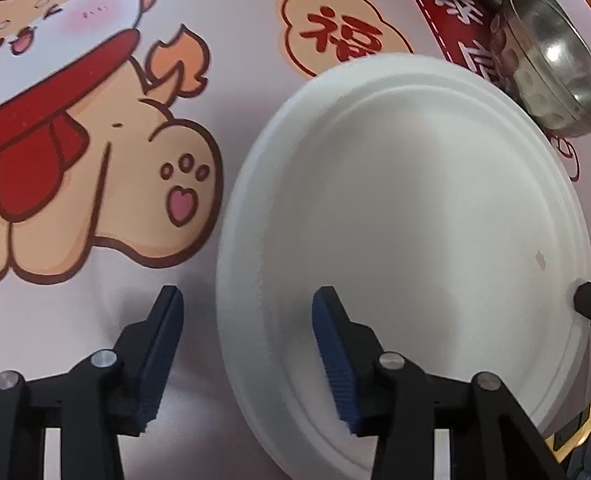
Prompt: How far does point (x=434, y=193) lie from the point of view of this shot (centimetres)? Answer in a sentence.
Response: The camera sees point (x=434, y=193) at a depth of 16.2 centimetres.

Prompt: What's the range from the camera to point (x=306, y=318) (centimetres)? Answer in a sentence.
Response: From the lens, point (x=306, y=318) is about 13.5 centimetres away.

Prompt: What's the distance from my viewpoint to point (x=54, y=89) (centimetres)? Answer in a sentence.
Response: Relative to the camera, point (x=54, y=89) sits at a depth of 13.0 centimetres.

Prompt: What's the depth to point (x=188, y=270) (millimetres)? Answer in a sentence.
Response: The distance between the lens and point (x=188, y=270) is 132 millimetres.

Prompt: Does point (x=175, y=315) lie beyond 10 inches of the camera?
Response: no

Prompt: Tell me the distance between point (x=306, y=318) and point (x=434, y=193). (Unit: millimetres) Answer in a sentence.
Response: Taking depth into account, point (x=306, y=318) and point (x=434, y=193) are 89 millimetres apart.

